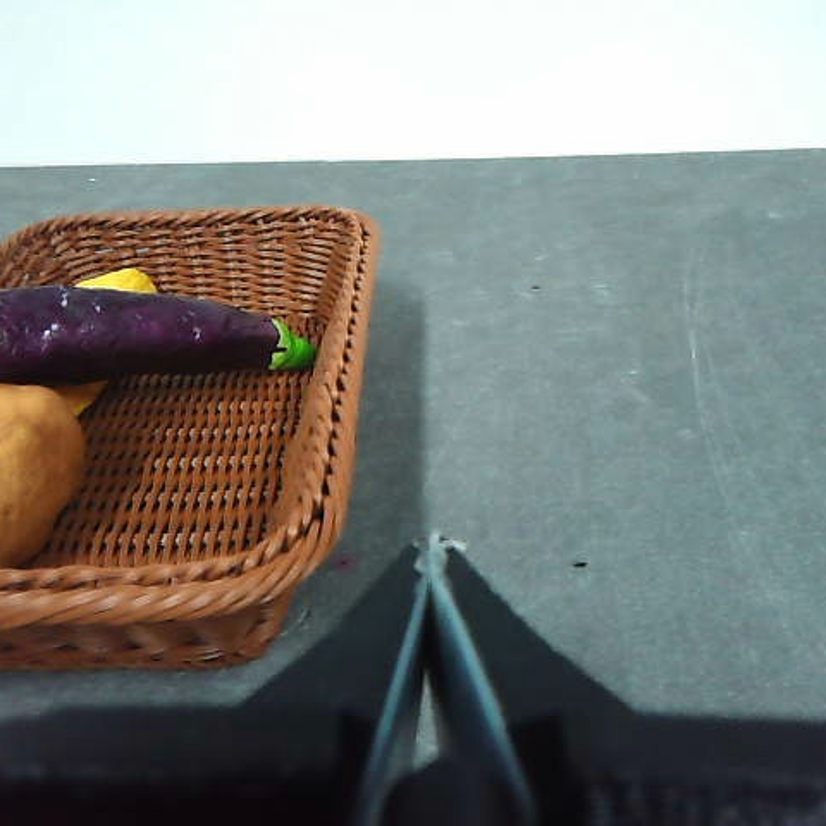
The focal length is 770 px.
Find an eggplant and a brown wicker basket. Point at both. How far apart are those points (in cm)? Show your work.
Eggplant: pixel (21, 334), depth ≈ 28.4 cm
Brown wicker basket: pixel (212, 499), depth ≈ 30.8 cm
Gap across the image ≈ 8.9 cm
Depth gap = 30.8 - 28.4 = 2.4 cm
Straight-line distance = √(gap across the image² + depth gap²) = √(8.9² + 2.4²) = 9.2 cm
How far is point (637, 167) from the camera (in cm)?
67.6
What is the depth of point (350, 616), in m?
0.099
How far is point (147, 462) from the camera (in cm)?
32.8
